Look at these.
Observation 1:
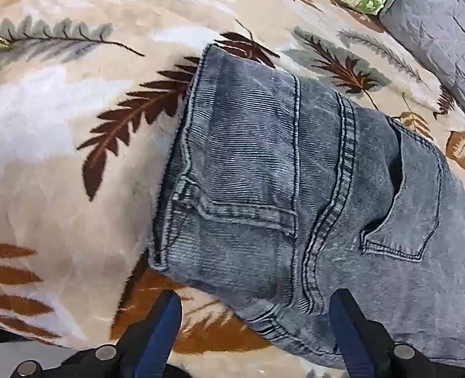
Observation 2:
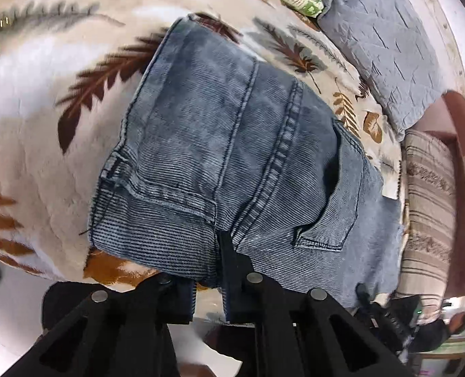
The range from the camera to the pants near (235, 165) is 6 inches.
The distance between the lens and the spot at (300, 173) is 7 inches.
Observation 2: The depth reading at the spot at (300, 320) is 3 inches.
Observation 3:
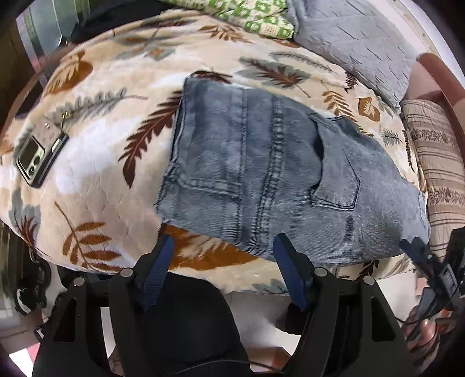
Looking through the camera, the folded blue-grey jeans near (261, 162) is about 7 inches away.
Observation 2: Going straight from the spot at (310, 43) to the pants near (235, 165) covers 14 inches.
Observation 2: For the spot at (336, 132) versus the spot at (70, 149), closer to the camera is the spot at (70, 149).
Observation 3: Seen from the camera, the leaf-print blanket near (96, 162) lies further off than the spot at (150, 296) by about 4 inches.
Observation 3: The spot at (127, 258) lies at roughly 6 inches from the camera.
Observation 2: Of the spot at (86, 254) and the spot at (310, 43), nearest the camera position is the spot at (86, 254).
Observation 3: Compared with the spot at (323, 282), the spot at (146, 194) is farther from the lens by 4 inches.
